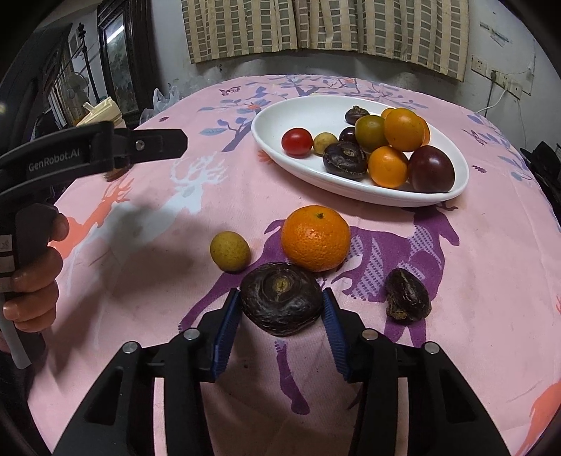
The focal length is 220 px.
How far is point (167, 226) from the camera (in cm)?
17.8
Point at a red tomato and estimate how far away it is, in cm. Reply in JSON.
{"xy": [296, 141], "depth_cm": 19.6}
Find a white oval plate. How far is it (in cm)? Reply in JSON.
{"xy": [281, 118], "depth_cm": 25.9}
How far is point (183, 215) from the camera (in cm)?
18.5
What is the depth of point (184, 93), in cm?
93.8
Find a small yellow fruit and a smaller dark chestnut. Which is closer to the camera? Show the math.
Small yellow fruit: at (229, 250), depth ≈ 13.3 cm
Smaller dark chestnut: at (407, 295), depth ≈ 9.6 cm
Compare the depths: 9.6 < 13.3
Answer: smaller dark chestnut
